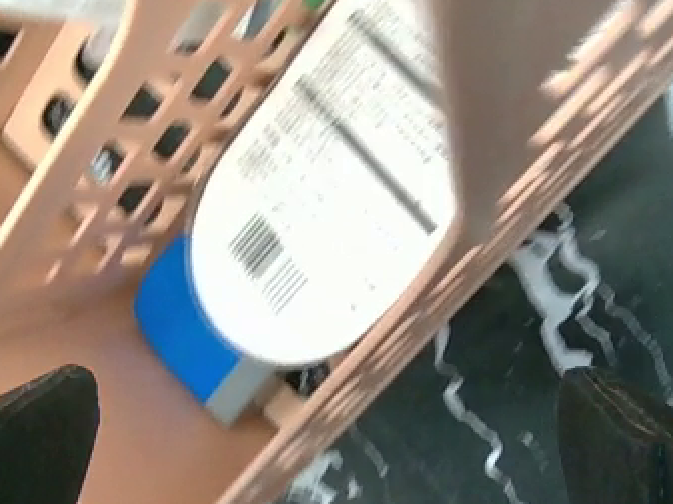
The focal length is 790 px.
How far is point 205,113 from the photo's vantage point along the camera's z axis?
21.5 cm

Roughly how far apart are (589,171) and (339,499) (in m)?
0.13

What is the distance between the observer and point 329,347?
0.678 ft

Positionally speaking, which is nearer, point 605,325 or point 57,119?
point 605,325

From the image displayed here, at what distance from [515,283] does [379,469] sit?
0.248 feet

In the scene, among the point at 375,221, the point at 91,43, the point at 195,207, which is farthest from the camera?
the point at 91,43

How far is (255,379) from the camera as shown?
0.800 feet

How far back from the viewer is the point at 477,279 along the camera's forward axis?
217mm

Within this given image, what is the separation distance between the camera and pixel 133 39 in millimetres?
175

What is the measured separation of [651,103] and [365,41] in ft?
0.25

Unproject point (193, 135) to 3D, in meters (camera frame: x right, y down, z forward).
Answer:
(-0.039, -0.032, 0.219)

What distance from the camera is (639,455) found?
104 millimetres

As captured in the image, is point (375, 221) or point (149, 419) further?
point (149, 419)

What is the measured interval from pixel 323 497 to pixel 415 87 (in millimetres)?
141

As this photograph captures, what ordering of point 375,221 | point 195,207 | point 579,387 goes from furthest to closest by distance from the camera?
point 195,207
point 375,221
point 579,387

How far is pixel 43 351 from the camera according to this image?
0.23 meters

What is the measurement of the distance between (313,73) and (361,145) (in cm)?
2.3

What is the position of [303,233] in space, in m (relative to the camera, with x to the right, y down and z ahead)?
(-0.009, -0.005, 0.208)

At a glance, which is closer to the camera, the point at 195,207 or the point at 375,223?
the point at 375,223

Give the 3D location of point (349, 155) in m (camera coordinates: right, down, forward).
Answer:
(0.003, -0.024, 0.201)

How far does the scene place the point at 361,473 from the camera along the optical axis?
0.25 metres

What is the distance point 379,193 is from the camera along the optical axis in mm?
199

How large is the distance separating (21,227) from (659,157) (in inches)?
6.49
